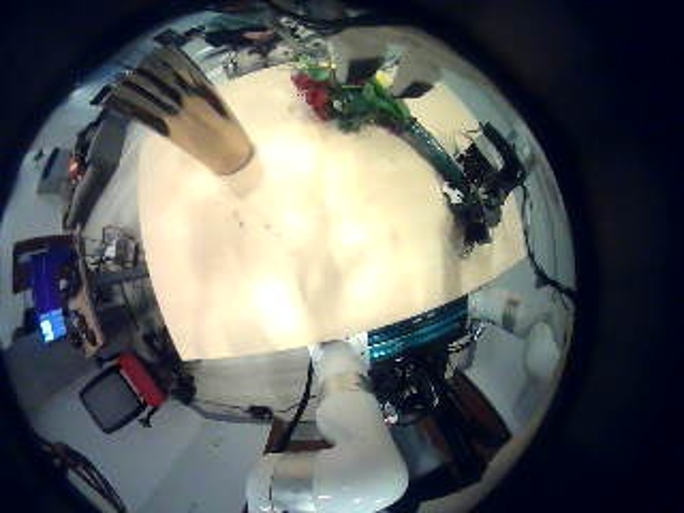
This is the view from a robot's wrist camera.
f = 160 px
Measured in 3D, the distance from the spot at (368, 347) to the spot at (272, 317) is 245 millimeters.
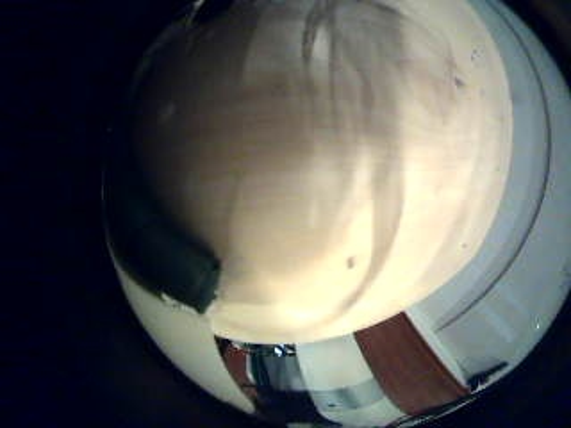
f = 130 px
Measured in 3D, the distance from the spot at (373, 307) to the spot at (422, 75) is 146 millimeters.
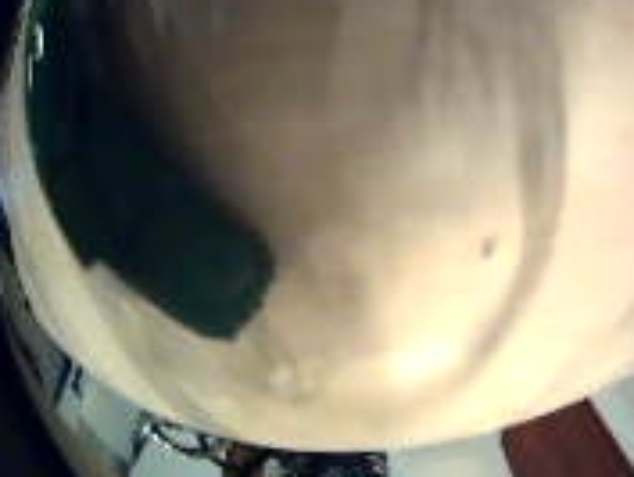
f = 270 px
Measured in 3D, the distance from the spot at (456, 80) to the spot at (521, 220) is 44 millimeters.
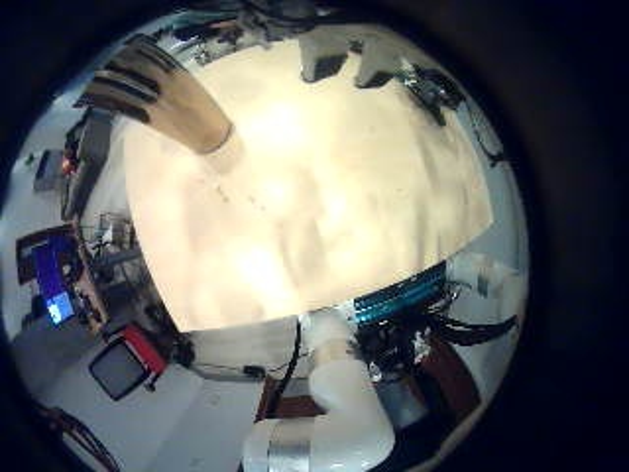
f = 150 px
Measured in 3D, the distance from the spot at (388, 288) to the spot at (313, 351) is 256 millimeters.
